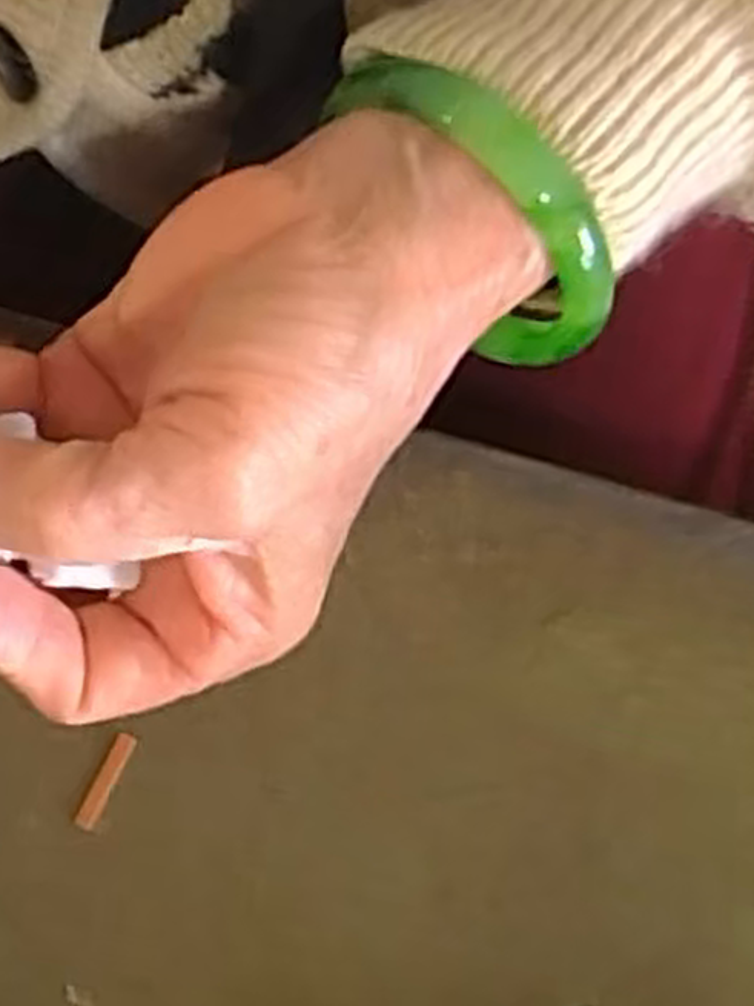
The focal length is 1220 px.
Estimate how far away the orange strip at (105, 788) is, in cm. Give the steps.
Opposite edges: (128, 733), (80, 830)
True span ≈ 2.4 cm
Apparent span = √((128 - 80)² + (830 - 733)²) = 108 px
Depth = focal length × true span / apparent span = 1220 × 2.4 / 108 = 27.1 cm
